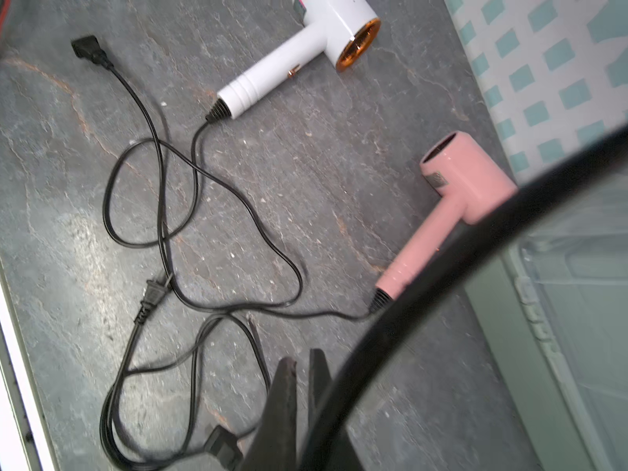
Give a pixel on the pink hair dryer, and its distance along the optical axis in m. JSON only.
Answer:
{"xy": [454, 171], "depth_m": 0.364}

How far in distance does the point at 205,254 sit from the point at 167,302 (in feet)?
0.213

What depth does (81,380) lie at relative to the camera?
26.0 centimetres

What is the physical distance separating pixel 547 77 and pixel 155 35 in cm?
57.1

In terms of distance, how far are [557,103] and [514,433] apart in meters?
0.465

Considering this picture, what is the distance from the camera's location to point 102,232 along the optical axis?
278mm

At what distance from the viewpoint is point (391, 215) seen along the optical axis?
0.394 metres

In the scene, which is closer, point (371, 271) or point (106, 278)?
point (106, 278)

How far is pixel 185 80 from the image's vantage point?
12.70 inches

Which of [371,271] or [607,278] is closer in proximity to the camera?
[607,278]

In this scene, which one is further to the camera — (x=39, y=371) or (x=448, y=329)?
(x=448, y=329)

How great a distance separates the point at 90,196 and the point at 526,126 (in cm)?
65.4

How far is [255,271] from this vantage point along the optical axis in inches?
12.83

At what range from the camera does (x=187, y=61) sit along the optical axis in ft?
1.070

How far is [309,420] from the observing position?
0.067m

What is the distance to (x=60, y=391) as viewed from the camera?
25.4 centimetres

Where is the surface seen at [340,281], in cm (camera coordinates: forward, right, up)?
(35.9, 3.4, -5.7)

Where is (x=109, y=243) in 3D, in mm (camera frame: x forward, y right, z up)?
(279, -230, -8)
